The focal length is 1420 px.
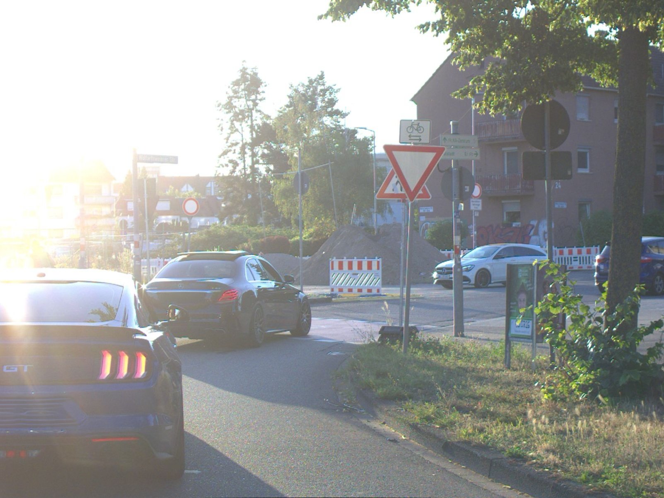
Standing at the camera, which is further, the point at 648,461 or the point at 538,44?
the point at 538,44

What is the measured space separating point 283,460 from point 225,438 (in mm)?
1283

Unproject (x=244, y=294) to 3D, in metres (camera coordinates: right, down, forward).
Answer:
(-1.25, 0.64, 20.33)

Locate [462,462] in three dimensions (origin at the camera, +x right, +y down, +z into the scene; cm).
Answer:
(93, 151, 1012)

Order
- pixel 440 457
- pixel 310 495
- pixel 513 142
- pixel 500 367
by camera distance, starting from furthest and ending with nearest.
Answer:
pixel 513 142
pixel 500 367
pixel 440 457
pixel 310 495

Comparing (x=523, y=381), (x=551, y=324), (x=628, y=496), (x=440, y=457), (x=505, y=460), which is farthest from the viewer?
(x=523, y=381)

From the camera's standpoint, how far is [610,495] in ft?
26.5

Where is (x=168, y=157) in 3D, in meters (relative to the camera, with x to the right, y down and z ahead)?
(-3.56, -1.99, 30.81)

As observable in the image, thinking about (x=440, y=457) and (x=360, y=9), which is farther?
(x=360, y=9)

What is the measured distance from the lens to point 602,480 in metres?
8.52

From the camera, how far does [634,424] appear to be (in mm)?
11165

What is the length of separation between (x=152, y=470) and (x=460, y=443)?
287cm

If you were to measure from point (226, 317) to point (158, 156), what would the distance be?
36.3ft

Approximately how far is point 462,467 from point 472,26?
23.6 ft

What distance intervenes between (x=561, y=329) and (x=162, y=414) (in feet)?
20.5

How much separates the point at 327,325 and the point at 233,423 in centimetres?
1436

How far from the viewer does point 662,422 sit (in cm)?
1156

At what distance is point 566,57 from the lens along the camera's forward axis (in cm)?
1554

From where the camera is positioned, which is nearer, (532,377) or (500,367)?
(532,377)

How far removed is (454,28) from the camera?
1666 centimetres

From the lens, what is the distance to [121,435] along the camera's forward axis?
8.08 meters

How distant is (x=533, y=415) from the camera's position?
39.5 feet

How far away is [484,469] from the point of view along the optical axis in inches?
380
